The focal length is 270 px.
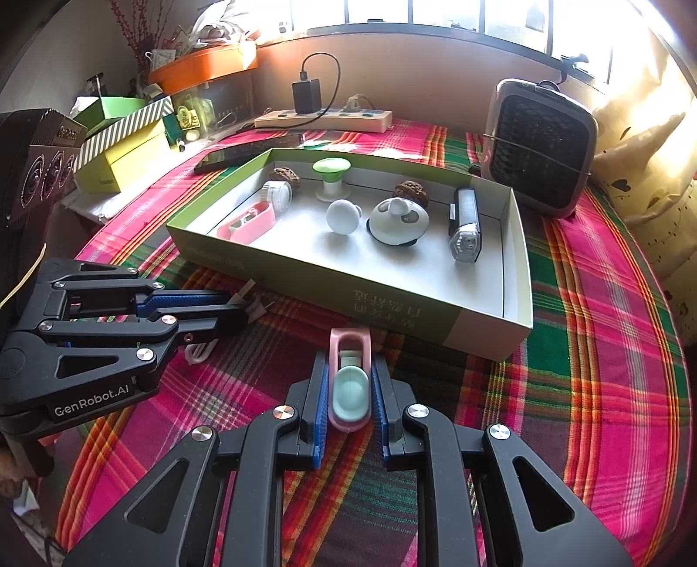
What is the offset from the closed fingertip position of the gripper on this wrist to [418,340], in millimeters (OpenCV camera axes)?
(38, -11, 11)

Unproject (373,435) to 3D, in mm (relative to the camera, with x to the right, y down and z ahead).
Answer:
(12, 65, 111)

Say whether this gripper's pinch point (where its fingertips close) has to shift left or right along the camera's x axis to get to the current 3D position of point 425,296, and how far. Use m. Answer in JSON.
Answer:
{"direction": "right", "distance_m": 0.033}

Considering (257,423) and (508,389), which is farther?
(508,389)

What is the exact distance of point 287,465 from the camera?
6.5 centimetres

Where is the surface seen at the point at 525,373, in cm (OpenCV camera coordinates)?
(10.1, 4.5, 12.2)

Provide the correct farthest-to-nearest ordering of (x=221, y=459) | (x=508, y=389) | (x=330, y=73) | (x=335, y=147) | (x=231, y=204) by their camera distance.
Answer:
(x=330, y=73) → (x=335, y=147) → (x=231, y=204) → (x=508, y=389) → (x=221, y=459)

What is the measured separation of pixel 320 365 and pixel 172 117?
708 mm

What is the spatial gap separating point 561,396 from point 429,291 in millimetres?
108

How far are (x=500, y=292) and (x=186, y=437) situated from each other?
18.3 cm

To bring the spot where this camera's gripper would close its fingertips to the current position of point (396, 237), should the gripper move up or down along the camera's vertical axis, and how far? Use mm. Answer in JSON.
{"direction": "up", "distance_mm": 75}

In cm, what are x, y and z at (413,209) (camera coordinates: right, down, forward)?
(4.7, -5.9, 18.1)

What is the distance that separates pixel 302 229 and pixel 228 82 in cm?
53.8

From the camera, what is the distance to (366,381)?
102 millimetres

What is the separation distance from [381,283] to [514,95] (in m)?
0.230

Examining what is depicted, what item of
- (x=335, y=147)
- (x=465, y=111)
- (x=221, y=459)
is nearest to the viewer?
(x=221, y=459)

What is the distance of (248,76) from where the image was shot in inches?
18.23

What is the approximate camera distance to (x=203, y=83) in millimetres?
378

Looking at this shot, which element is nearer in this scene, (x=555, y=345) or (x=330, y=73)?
(x=555, y=345)

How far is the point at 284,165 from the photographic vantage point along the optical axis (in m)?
0.257

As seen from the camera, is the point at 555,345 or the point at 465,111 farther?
the point at 465,111

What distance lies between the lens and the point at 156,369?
0.080 metres

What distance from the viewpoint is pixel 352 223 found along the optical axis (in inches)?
7.28

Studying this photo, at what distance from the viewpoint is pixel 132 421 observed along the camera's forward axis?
10.8cm

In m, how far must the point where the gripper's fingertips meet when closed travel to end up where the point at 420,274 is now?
0.079

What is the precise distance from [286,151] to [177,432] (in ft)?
0.852

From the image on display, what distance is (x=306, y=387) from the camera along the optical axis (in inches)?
3.70
